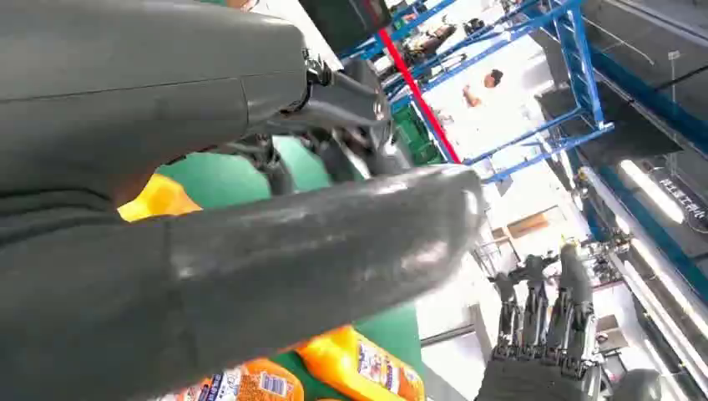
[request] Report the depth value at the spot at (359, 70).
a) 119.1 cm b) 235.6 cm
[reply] a
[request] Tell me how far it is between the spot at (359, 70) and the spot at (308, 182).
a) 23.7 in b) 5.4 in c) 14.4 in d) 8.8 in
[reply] a
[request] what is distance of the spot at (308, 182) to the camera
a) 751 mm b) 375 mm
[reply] a
